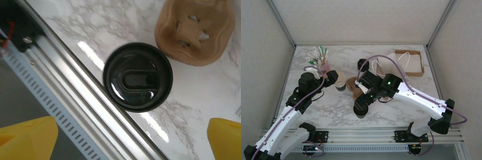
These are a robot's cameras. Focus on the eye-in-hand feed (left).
> What's the left/right, up/down, in/out move that gets the jaws onto the cup carrier near <197, 21>?
Head 10.9 cm right, 2.3 cm up and 20.8 cm forward.
> In the photo, does the black lid near <123, 66> appear to the left of the hand?
Yes.
> What's the camera depth reading for the takeout coffee near <137, 77>?
About 18.9 cm from the camera.
> How far is the black lid near <123, 66> in front of your fingers, counting only the direction they point?
Looks like 10.4 cm.
> Robot self-check: advance 10 cm in gripper direction; still short of the metal rail near <49, 74>?
Yes.
> hmm, the metal rail near <49, 74>... left of my hand or right?
Left, I think.
> side-to-side offset of the takeout coffee near <137, 77> from fingertips
0.6 cm right, more or less.
